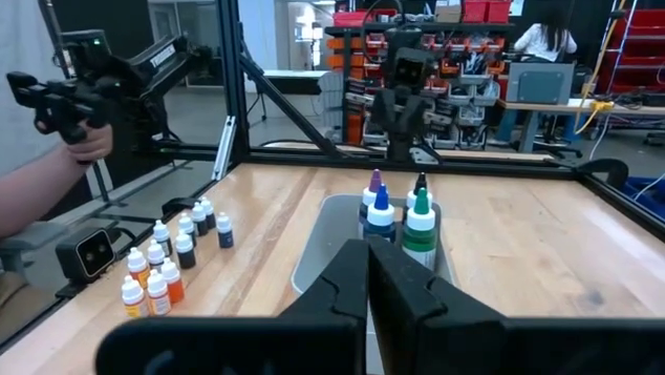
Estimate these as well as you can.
Prompt: distance camera the point at (326, 86)
Give it in meters. Return JSON.
Response: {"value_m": 2.78}

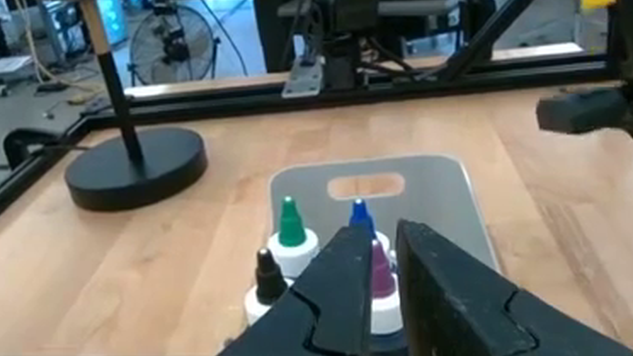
Prompt: distance camera the point at (613, 195)
Give it in meters. Return JSON.
Response: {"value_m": 0.49}

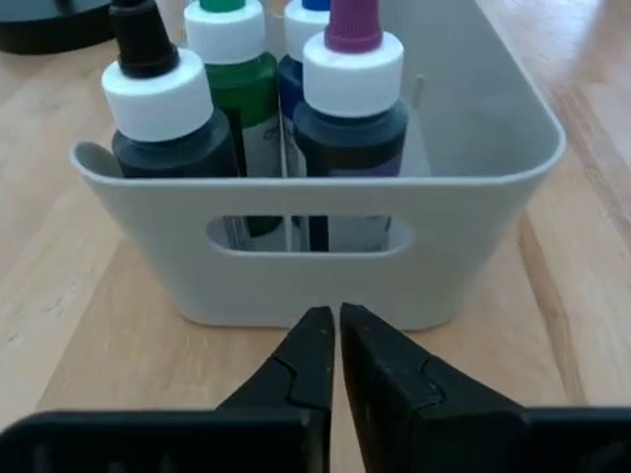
Prompt: distance camera the point at (596, 305)
Give it in meters. Return JSON.
Response: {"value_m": 0.18}

